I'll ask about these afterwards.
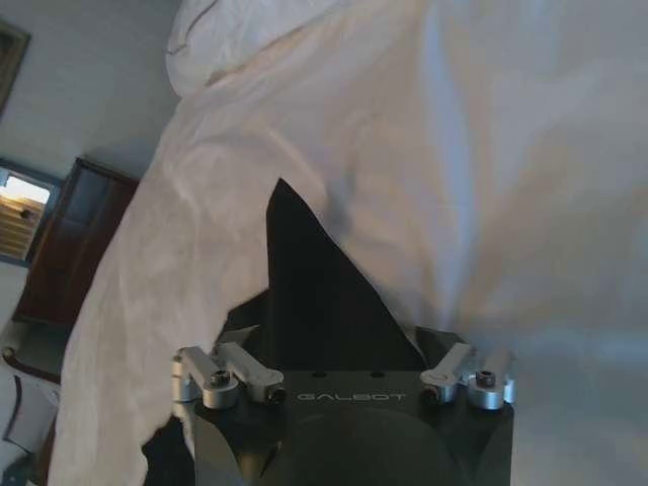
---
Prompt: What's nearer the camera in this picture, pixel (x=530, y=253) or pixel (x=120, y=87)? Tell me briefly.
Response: Pixel (x=530, y=253) is closer to the camera.

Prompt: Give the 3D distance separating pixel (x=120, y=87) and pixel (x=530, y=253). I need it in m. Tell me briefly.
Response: Close to 3.42 meters.

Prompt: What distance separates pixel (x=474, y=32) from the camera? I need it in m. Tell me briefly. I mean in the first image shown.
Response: Somewhere near 0.23 meters.

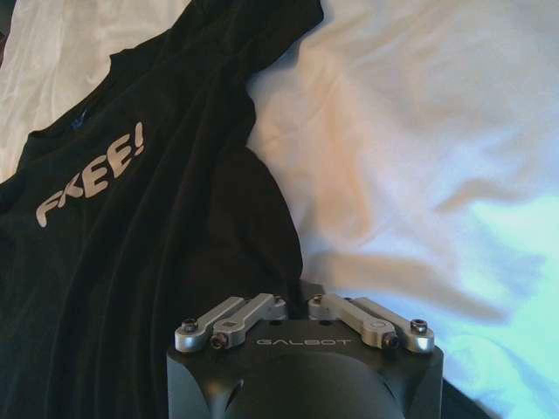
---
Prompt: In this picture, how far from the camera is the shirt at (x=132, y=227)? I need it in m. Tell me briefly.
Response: Approximately 0.29 meters.

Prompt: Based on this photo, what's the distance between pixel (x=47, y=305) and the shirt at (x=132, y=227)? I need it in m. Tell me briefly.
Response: 0.14 meters

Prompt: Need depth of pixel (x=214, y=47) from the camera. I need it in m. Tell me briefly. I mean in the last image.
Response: It's roughly 0.37 meters from the lens.

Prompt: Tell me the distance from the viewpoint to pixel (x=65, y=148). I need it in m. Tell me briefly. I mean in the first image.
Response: Depth: 2.88 meters.

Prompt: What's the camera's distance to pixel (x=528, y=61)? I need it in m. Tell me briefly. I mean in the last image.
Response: The camera is 0.19 meters from pixel (x=528, y=61).

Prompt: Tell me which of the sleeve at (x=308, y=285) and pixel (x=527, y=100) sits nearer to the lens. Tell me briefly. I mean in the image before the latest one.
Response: Pixel (x=527, y=100) is in front.

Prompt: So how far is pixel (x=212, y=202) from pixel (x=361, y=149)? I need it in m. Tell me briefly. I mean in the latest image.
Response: They're about 0.12 meters apart.

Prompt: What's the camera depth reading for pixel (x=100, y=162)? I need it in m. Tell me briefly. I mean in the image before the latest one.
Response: 3.01 meters from the camera.

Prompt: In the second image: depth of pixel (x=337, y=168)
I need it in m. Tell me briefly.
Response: The camera is 0.24 meters from pixel (x=337, y=168).

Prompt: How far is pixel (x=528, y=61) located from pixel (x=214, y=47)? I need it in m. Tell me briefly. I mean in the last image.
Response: It comes to 0.29 meters.

